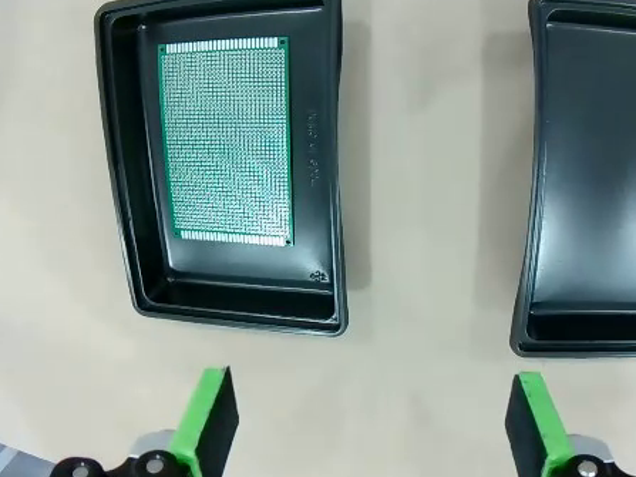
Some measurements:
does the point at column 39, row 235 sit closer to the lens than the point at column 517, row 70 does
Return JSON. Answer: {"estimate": false}
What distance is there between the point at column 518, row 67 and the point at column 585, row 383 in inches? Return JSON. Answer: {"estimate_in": 8.1}
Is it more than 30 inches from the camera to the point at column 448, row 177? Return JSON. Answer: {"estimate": false}
